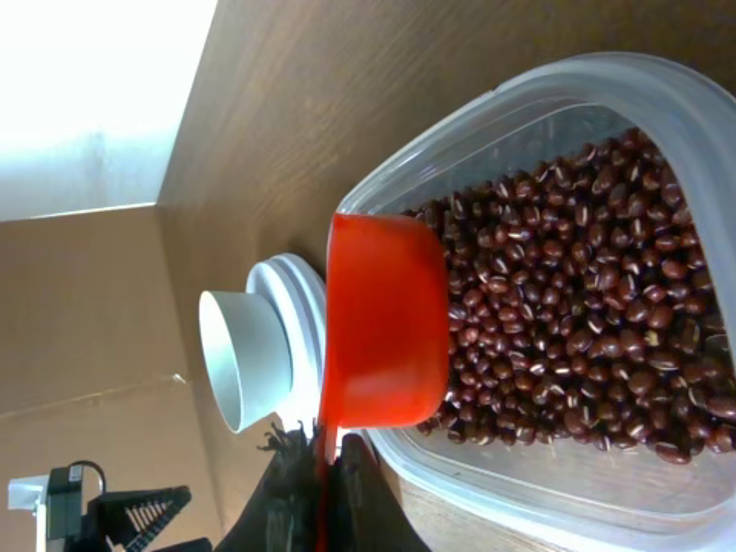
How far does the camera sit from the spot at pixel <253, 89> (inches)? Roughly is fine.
19
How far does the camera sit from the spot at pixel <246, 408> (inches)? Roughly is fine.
14
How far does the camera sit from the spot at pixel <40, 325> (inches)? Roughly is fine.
40
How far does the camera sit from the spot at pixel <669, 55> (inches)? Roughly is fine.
6
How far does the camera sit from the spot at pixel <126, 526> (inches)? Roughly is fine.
17
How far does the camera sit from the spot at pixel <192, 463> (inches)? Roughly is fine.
45
